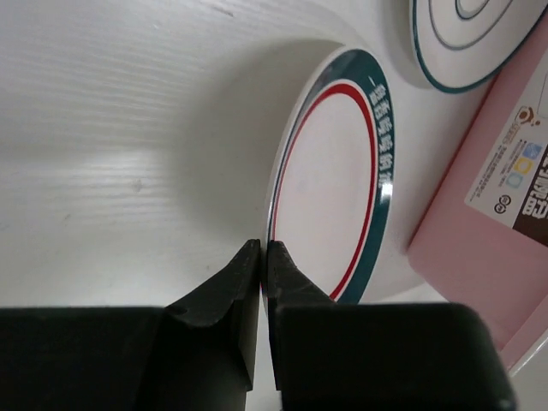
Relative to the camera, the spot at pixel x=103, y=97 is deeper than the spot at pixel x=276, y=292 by 4.3 centimetres.
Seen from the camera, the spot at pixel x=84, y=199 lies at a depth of 14.8 centimetres.
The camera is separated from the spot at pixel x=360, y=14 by 18.0 centimetres.
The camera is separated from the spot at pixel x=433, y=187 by 34.8 centimetres.
